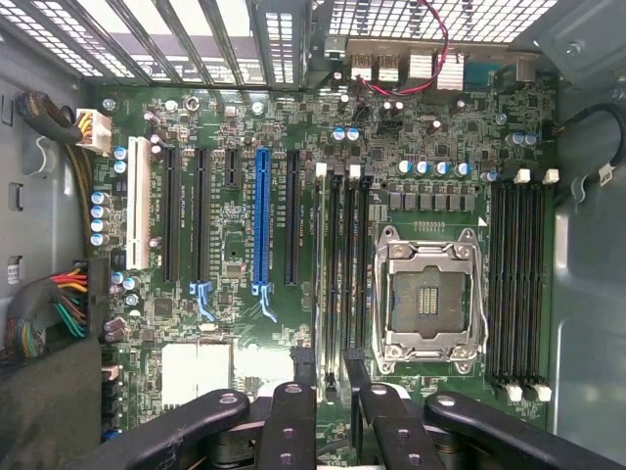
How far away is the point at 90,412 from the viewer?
0.229 metres

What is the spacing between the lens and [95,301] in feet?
0.789

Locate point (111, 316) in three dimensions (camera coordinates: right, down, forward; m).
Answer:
(-0.138, 0.053, 0.263)

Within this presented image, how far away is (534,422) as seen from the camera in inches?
10.87

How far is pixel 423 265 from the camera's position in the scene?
0.262 meters

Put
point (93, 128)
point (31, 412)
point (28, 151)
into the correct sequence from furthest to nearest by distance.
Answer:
point (93, 128) > point (28, 151) > point (31, 412)

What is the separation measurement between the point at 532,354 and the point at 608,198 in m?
0.117

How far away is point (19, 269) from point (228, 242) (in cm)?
11.8

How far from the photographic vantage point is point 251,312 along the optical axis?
266 millimetres

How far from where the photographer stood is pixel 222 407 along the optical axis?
0.309ft

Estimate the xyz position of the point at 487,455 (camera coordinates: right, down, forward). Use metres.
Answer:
(0.041, 0.050, 0.088)

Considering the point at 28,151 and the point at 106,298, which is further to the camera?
the point at 106,298

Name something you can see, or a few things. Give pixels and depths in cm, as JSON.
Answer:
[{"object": "ram", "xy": [323, 274], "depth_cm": 26.6}, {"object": "cpu socket", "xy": [430, 295], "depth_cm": 26.8}]

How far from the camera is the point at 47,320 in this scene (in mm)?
210

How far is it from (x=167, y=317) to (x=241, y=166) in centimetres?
11.5

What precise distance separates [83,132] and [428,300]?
0.247m

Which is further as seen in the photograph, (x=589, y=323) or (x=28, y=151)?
(x=589, y=323)

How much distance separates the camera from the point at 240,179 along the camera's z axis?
26.2 centimetres
